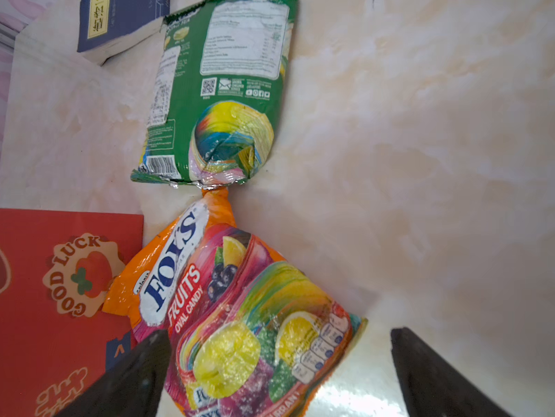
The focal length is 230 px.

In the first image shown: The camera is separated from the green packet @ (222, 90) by 160 mm.
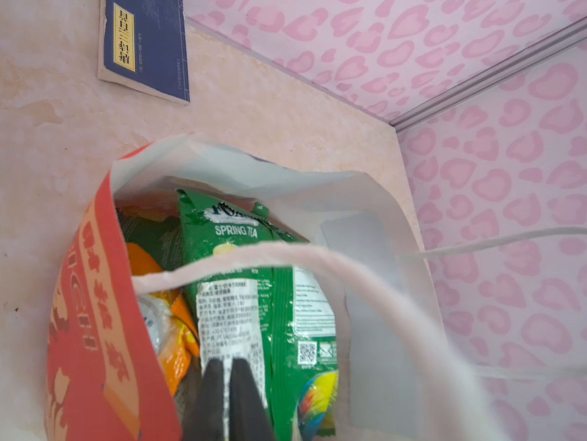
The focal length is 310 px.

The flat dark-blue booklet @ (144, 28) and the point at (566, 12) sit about 795 mm from each other.
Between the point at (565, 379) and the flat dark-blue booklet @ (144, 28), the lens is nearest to the flat dark-blue booklet @ (144, 28).
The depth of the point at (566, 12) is 700 mm.
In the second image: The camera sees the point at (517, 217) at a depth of 803 mm.
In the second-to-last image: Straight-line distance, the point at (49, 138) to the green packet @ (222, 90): 353 mm.
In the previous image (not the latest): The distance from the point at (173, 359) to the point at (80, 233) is 114 mm.
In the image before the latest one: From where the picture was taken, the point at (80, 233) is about 178 mm away.
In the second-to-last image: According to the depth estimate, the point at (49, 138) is 346 mm from the camera.
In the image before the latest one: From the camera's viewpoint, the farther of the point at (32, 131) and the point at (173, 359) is the point at (32, 131).
